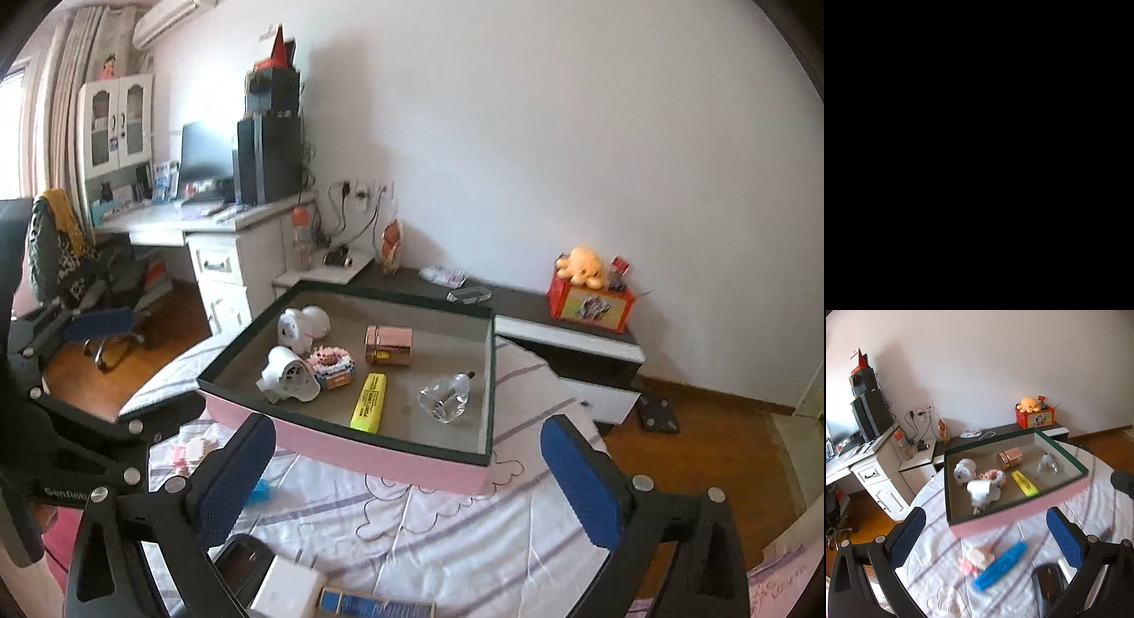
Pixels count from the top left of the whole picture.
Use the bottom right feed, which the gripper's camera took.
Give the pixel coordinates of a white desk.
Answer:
(858, 466)

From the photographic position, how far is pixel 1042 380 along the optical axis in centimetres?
116.4

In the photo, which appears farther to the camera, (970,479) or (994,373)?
(994,373)

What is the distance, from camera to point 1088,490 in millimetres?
252

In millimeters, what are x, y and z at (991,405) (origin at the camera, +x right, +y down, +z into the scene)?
(106, -532, 1251)

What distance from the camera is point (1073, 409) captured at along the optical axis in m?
1.368

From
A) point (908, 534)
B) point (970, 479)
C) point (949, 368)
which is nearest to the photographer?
point (908, 534)

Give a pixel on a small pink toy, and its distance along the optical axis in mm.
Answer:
(976, 559), 182 mm

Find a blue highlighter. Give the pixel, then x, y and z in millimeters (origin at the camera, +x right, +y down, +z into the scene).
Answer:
[1000, 562], at (29, 147, 179)

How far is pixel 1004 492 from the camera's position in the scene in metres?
0.302

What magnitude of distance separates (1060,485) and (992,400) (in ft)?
3.849

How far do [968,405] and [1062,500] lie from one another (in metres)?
1.165

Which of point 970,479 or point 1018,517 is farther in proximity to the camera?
point 970,479

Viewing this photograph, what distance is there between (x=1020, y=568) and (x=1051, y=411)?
128.8 centimetres

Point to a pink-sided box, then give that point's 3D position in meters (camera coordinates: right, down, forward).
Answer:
[1012, 517], at (0.055, 0.093, 0.234)

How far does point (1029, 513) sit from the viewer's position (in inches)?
9.43

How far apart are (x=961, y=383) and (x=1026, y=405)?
1.900 feet

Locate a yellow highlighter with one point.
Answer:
(1025,484)

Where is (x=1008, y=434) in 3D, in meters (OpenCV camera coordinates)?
(0.081, -0.085, 0.407)

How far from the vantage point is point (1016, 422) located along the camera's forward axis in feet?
4.517

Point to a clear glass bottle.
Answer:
(1046, 465)

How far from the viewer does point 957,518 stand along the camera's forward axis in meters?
0.215

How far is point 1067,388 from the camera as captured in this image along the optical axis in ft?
4.004
